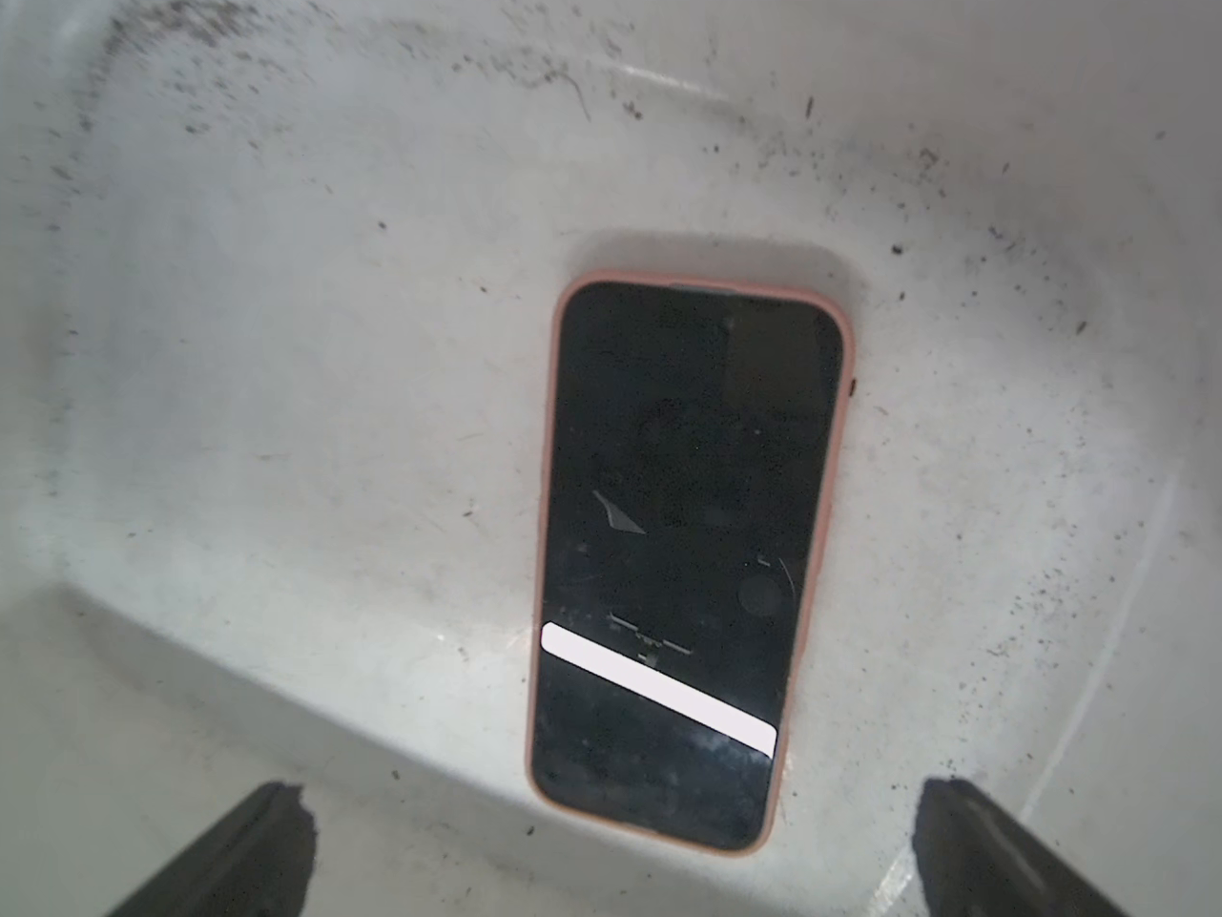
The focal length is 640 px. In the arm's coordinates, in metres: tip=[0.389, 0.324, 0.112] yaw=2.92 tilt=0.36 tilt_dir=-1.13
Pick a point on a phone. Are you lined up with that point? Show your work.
Phone: pixel (691, 560)
Where the gripper would land: (692, 553)
Error right in the image ≈ -0.001 m
Error up in the image ≈ -0.002 m
Image right, in the arm's axes = (cos(yaw), sin(yaw)) = (cos(2.92), sin(2.92)) = (-0.976, 0.220)
Image up, in the arm's axes = (-sin(yaw), cos(yaw)) = (-0.220, -0.976)
Move = error right × image right + error up × image up = -0.001 × (-0.976, 0.220) + (-0.002) × (-0.220, -0.976) = (0.001, 0.002) m
Target = tip + move = (0.389, 0.324) + (0.001, 0.002) = (0.390, 0.326) m
Distance to move = √(0.001² + 0.002²) = 0.002 m
Lined up (within 0.02 m)? 0.002 < 0.02, so yes
